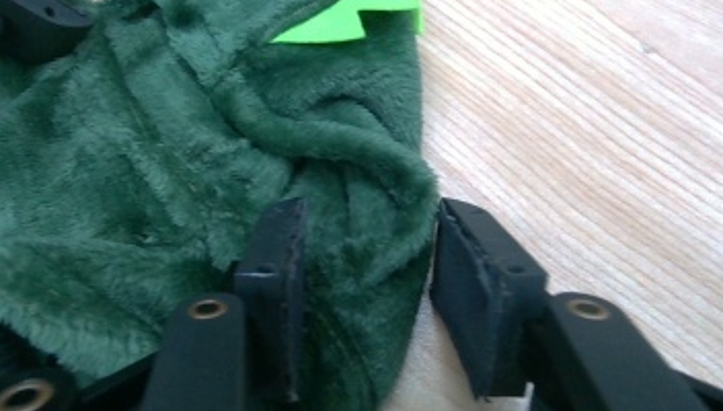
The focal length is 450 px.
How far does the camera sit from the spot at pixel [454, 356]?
105 millimeters

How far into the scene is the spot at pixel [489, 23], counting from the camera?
141 millimeters

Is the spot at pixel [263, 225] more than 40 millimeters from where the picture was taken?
yes

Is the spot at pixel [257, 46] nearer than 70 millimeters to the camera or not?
no

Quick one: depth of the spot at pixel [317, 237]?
93 millimeters

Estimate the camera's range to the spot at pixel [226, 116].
102 millimeters

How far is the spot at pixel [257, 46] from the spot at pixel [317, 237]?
46 millimeters

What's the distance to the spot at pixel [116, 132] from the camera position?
97 millimeters

